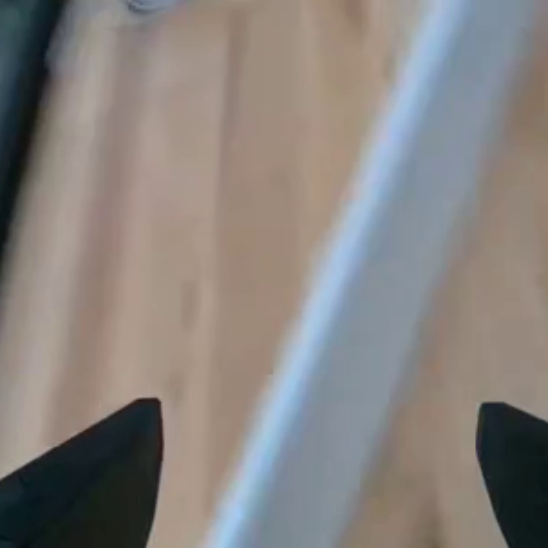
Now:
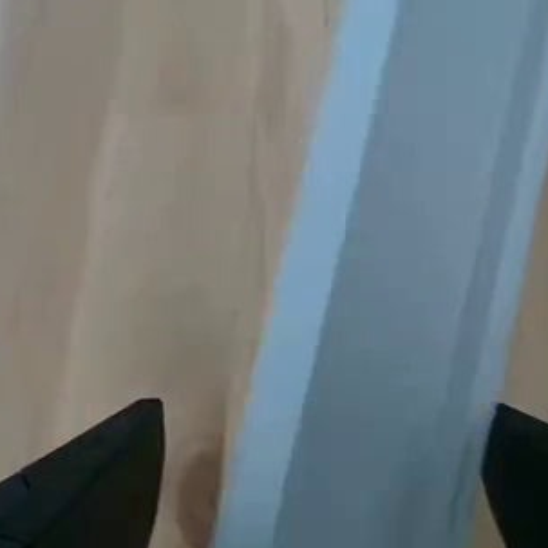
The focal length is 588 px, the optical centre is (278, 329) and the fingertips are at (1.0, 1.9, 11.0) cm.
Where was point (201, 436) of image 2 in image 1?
[424, 539]
